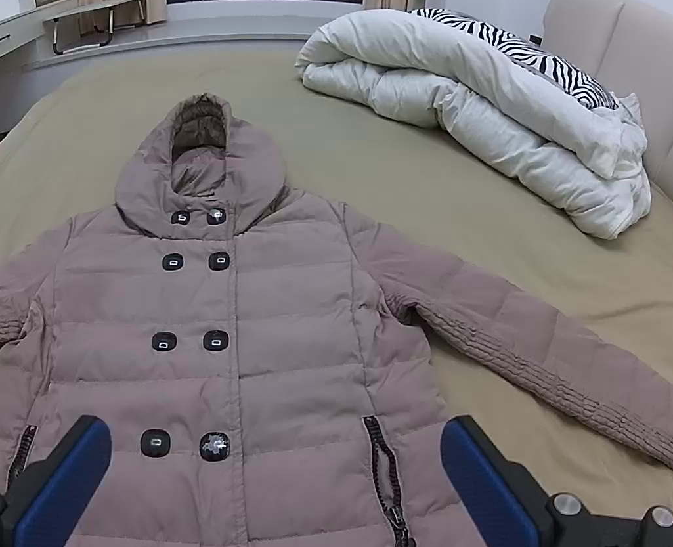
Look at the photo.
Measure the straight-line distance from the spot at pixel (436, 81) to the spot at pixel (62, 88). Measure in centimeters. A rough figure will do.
111 cm

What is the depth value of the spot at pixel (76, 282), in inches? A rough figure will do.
15 in

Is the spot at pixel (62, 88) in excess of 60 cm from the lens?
Yes

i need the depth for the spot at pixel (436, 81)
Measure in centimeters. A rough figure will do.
80 cm

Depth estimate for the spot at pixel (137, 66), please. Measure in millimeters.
1113 mm

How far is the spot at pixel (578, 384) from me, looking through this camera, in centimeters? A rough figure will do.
37 cm

